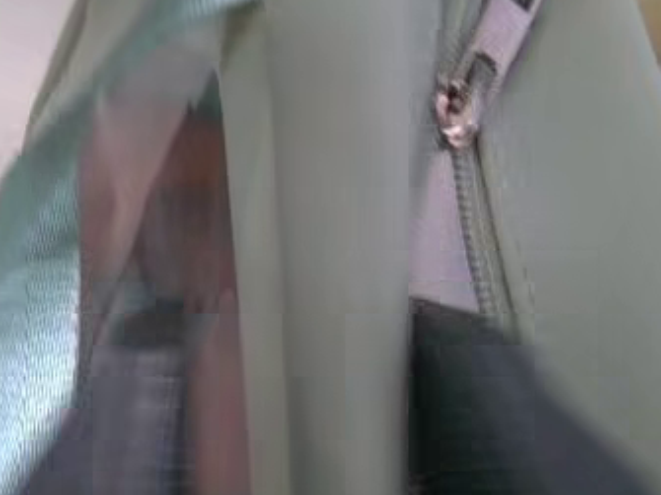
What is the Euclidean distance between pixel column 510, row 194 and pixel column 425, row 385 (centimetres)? around 4.3 cm
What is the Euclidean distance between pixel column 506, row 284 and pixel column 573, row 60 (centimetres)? around 3.8 cm
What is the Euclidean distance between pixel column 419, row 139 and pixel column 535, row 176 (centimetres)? around 2.2 cm
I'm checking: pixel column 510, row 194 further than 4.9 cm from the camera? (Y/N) Y
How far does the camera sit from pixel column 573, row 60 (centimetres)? around 12.0 cm
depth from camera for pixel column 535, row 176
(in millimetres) around 113 mm
